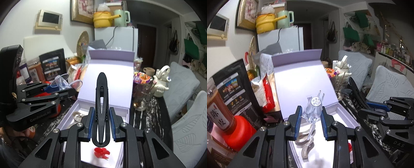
**Question:** distance camera the dark marble table near (152,116)
A. 20.6 cm
B. 30.0 cm
C. 14.2 cm
**Answer:** B

**Question:** How far does the red clip near (101,153) lie from the point of view of this shot?
A. 52.8 cm
B. 17.5 cm
C. 30.4 cm
D. 10.0 cm
**Answer:** B

**Question:** Compared to the spot at (118,126), how much farther from the lens is the white teapot near (161,82)?
A. 26.6 cm
B. 50.6 cm
**Answer:** A

**Question:** the spot at (140,81) or the spot at (101,76) nearer to camera
A. the spot at (101,76)
B. the spot at (140,81)
**Answer:** A

**Question:** Would you say the spot at (33,102) lies more than 16 cm from where the camera is?
A. No
B. Yes
**Answer:** A

